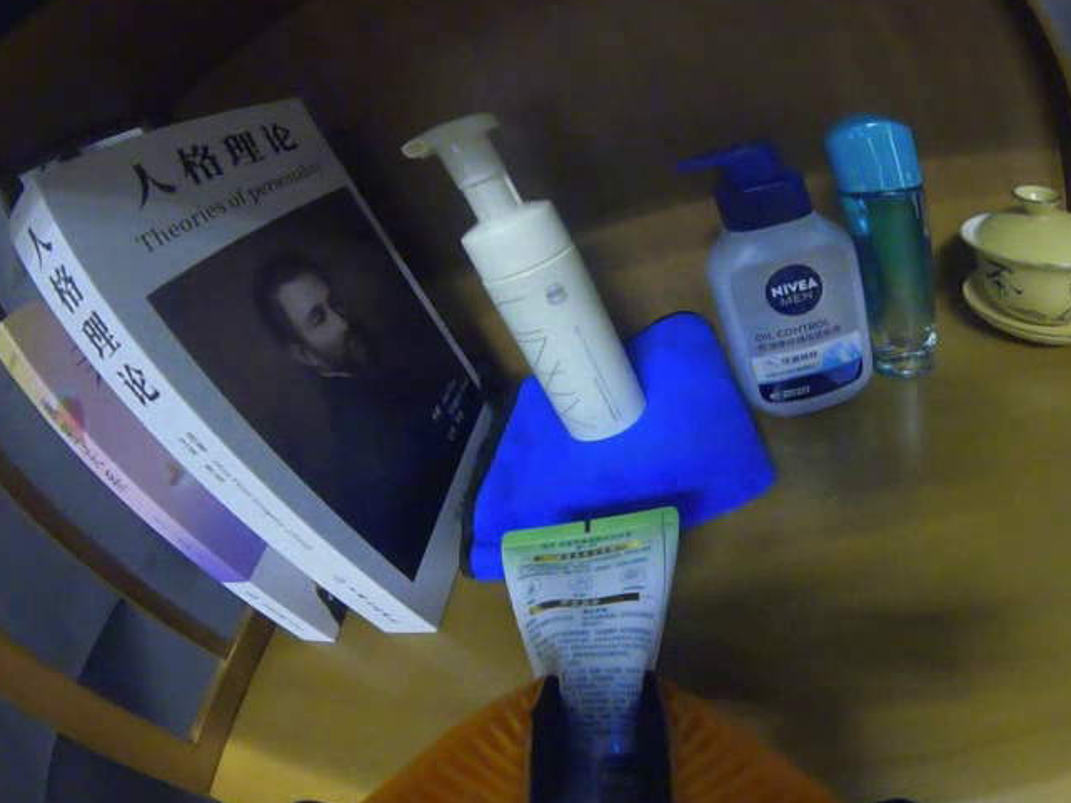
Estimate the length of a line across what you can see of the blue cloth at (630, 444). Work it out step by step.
Real size ≈ 13.3 cm
Endpoints: (472, 516), (740, 395)
Apparent size = √((740 - 472)² + (516 - 395)²) = 294 px
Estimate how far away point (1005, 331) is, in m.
0.230
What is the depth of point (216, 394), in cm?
14.3
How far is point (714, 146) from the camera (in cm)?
24.1
